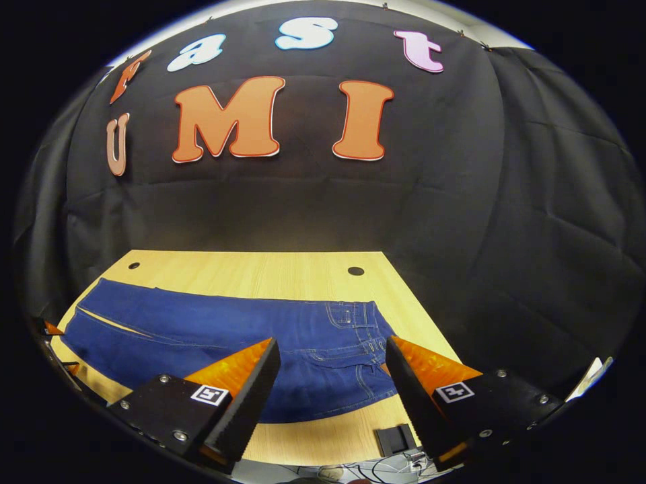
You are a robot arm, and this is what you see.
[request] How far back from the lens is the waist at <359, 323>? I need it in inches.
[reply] Approximately 17.0 inches.
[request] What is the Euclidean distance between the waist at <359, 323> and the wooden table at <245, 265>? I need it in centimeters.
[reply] Estimated: 40.8 centimeters.
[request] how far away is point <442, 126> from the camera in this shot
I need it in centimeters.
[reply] I'd say 55.4 centimeters.
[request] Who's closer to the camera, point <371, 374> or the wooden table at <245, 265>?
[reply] point <371, 374>
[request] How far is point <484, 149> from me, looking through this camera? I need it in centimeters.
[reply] 52.5 centimeters or so.
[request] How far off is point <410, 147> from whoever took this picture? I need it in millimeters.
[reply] It's roughly 599 millimeters from the lens.
